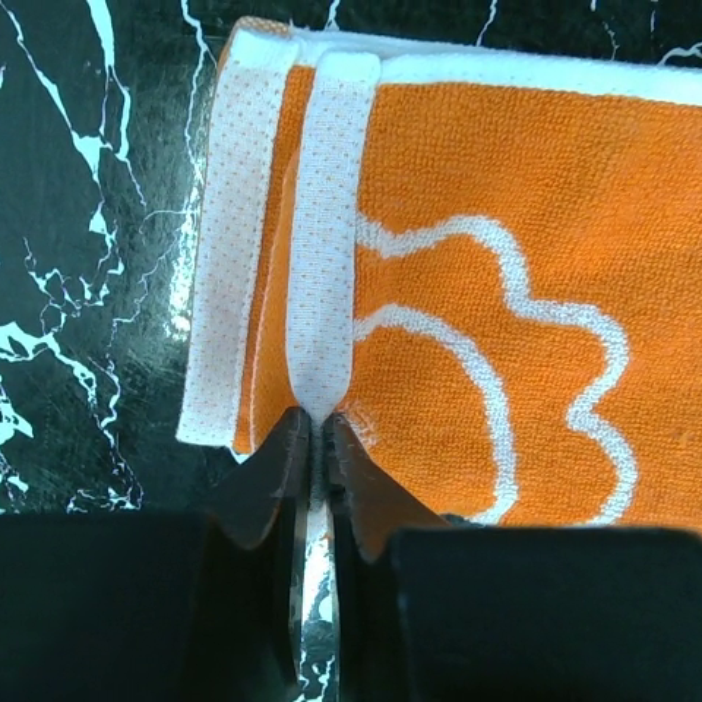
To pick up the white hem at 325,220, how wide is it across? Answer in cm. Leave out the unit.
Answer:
1.6
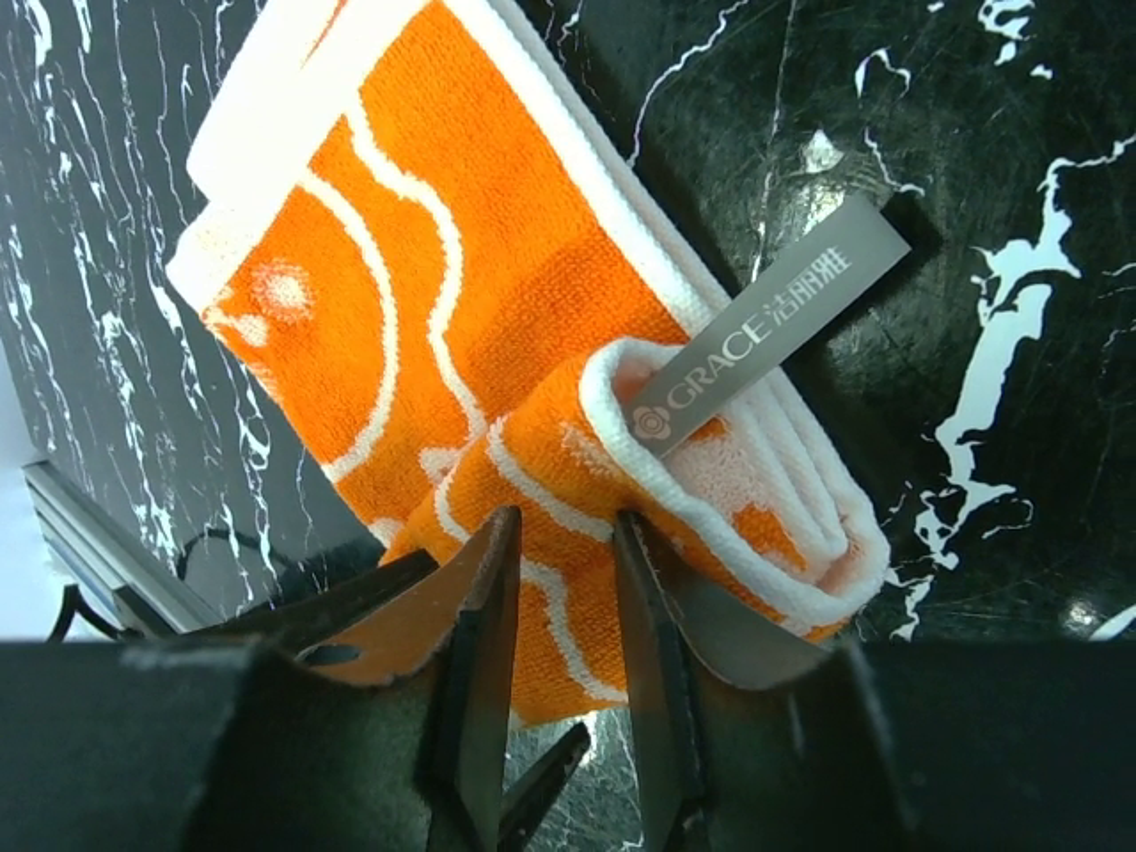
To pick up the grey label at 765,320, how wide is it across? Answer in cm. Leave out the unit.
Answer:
1.3
